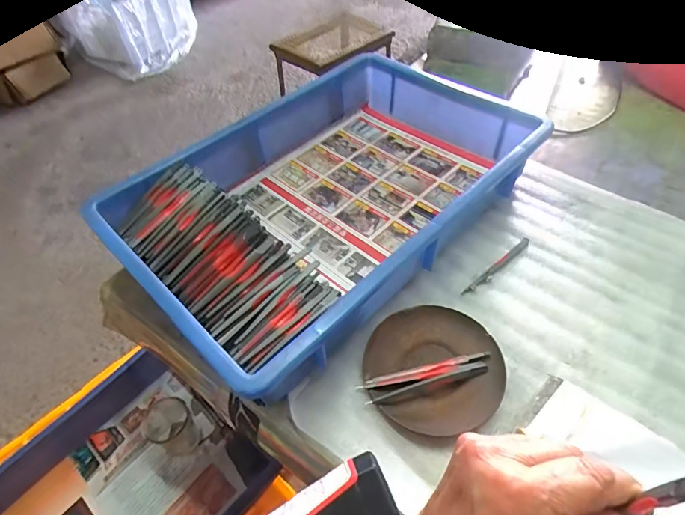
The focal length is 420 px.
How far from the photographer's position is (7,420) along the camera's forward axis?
91.3cm

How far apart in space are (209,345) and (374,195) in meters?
0.28

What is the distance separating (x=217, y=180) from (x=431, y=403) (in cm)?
33.6

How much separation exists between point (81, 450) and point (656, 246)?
0.79 meters

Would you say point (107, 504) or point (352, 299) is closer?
point (352, 299)

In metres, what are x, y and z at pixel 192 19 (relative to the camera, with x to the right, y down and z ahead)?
(-0.724, -1.146, 2.039)

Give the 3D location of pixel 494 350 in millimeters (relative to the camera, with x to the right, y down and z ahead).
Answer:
(131, 80, 365)

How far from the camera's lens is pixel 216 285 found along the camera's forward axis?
0.40 m

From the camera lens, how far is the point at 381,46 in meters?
1.38

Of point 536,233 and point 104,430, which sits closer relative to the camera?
point 536,233

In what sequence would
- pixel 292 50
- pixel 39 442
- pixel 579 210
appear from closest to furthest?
1. pixel 579 210
2. pixel 39 442
3. pixel 292 50

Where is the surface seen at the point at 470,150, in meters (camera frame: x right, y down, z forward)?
(0.169, -0.140, 0.557)

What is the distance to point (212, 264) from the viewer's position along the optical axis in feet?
1.32

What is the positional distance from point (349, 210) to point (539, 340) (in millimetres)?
245

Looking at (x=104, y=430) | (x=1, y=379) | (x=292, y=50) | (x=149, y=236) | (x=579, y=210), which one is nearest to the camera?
(x=149, y=236)

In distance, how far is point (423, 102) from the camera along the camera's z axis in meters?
0.57

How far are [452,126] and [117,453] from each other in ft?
2.17

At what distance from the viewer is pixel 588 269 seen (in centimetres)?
42.7

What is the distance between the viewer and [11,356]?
99.6 cm

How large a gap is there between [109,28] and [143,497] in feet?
6.58

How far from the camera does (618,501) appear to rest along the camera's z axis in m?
0.18

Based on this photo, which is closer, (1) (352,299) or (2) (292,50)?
(1) (352,299)

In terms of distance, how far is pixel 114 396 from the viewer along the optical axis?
2.051 ft
